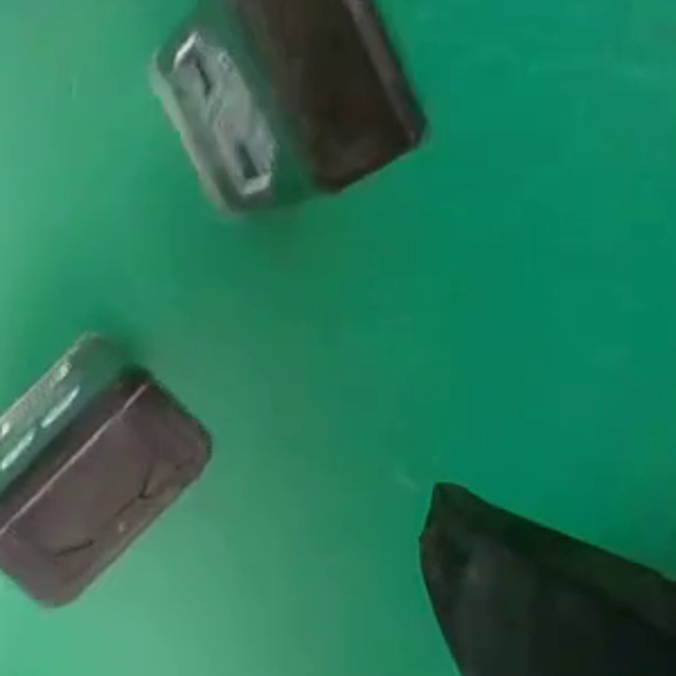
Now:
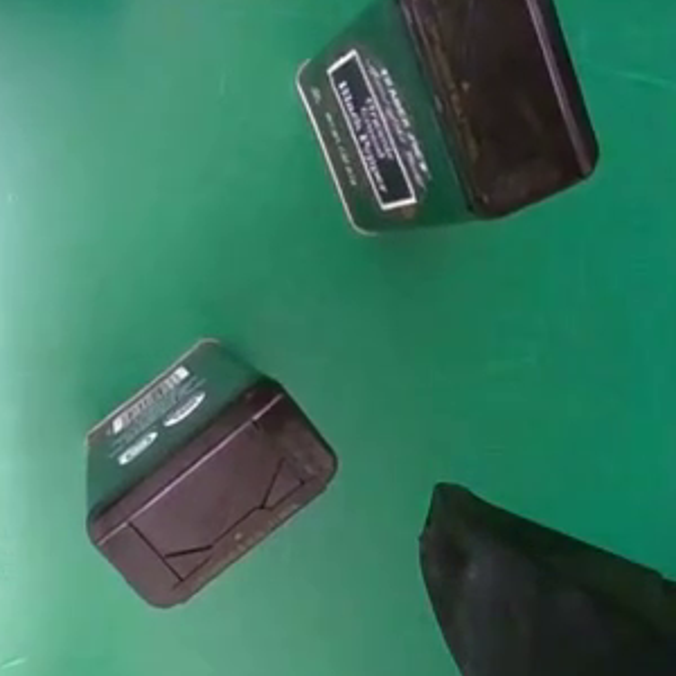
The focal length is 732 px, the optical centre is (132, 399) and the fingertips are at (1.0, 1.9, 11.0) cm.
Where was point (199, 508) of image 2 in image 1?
[80, 503]
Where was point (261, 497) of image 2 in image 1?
[140, 485]
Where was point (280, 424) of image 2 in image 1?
[150, 412]
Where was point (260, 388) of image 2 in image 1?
[128, 379]
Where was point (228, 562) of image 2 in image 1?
[114, 554]
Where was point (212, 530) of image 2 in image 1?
[95, 524]
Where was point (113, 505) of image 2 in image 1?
out of view
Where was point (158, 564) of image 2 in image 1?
[47, 564]
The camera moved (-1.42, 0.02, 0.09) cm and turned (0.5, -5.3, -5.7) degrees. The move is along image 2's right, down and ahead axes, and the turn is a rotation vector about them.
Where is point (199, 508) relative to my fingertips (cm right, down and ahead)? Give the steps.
Match in image 1: (80, 503)
Lens distortion: small
Corrected for the turn = (80, 503) rotated by (-0.5, 5.3, 5.7) degrees = (137, 507)
Parallax in x = 137 - 199 = -62 px
Pixels from centre = 137 - 132 = 5 px
Depth = (focal length * move right - pixels from centre * move ahead) / parallax = (732 * (-1.42) - 5 * 0.09) / (-62) = (-1039.44 - 0.45) / (-62) = -1039.89 / (-62) = 16.8 cm
Right of the camera = (x - centre x) * depth / focal length = (199 - 132) * 16.8 / 732 = 1.5 cm
Down from the camera = (y - centre y) * depth / focal length = (508 - 399) * 16.8 / 732 = 2.5 cm
From the fingertips = (right, down, depth) - fingertips = (1.5, 2.5, 16.8) - (1.0, 1.9, 11.0) = (0.5, 0.6, 5.8) cm
Between the fingers? no
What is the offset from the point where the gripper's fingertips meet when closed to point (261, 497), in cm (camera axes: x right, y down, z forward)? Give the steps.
Match in image 1: (140, 485)
Lens distortion: small
Corrected for the turn = (140, 485) rotated by (-0.5, 5.3, 5.7) degrees = (199, 496)
Parallax in x = 199 - 261 = -62 px
Pixels from centre = 199 - 132 = 67 px
Depth = (focal length * move right - pixels from centre * move ahead) / parallax = (732 * (-1.42) - 67 * 0.09) / (-62) = (-1039.44 - 6.03) / (-62) = -1045.47 / (-62) = 16.9 cm
Right of the camera = (x - centre x) * depth / focal length = (261 - 132) * 16.9 / 732 = 3.0 cm
Down from the camera = (y - centre y) * depth / focal length = (497 - 399) * 16.9 / 732 = 2.3 cm
From the fingertips = (right, down, depth) - fingertips = (3.0, 2.3, 16.9) - (1.0, 1.9, 11.0) = (2.0, 0.4, 5.9) cm
Between the fingers? no
